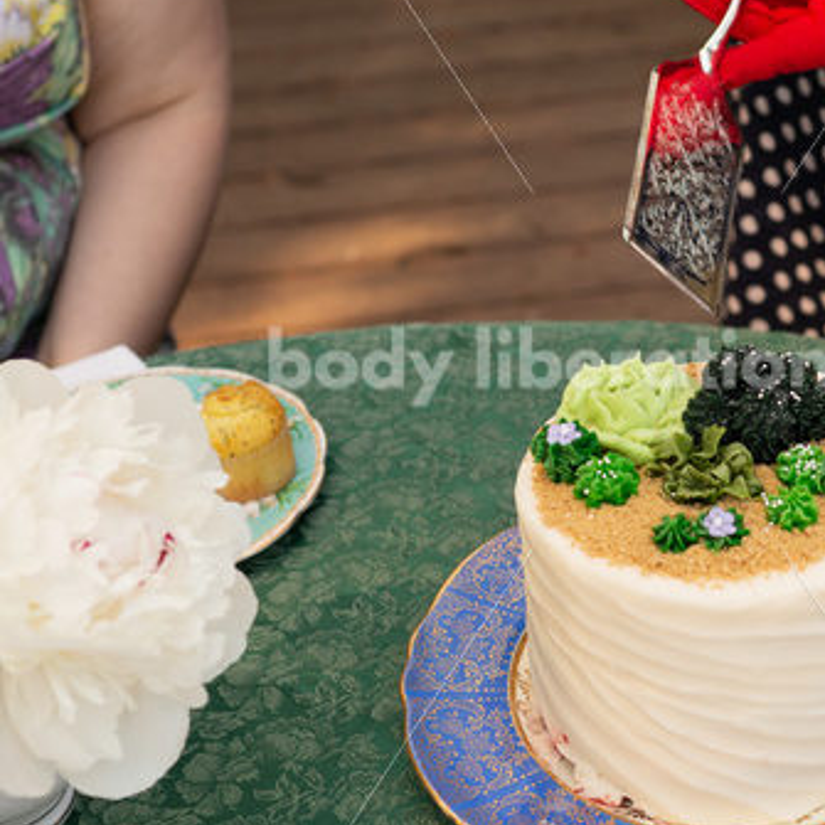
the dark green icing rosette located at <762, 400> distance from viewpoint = 96.9 centimeters.
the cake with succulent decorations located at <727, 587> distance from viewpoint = 89.3 centimeters.
